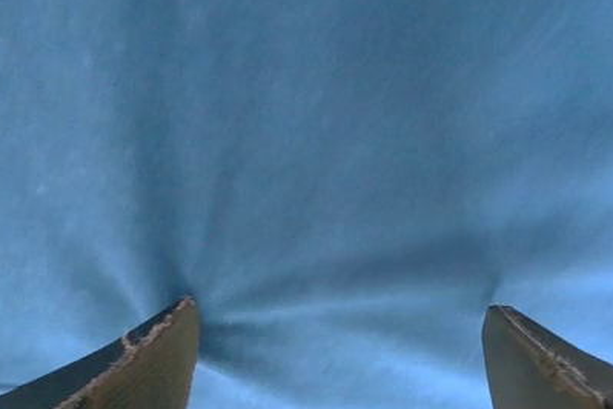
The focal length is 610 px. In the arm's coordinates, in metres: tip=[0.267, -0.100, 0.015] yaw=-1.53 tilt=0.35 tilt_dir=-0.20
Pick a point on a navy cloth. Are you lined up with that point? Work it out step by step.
Navy cloth: pixel (358, 108)
Going straight down, the gripper lands at: (344, 315)
Gap right in the image ~ 0.002 m
Gap up in the image ~ 0.053 m
Image right, in the arm's axes = (cos(yaw), sin(yaw)) = (cos(-1.53), sin(-1.53)) = (0.041, -0.999)
Image up, in the arm's axes = (-sin(yaw), cos(yaw)) = (0.999, 0.041)
Move = gap right * image right + gap up * image up = 0.002 * (0.041, -0.999) + 0.053 * (0.999, 0.041) = (0.053, 0.000) m
Goal = tip + move = (0.267, -0.100) + (0.053, 0.000) = (0.320, -0.100) m
Distance to move = sqrt(0.053**2 + 0.000**2) = 0.053 m
Lined up (within 0.02 m)? 0.053 >= 0.02, so no
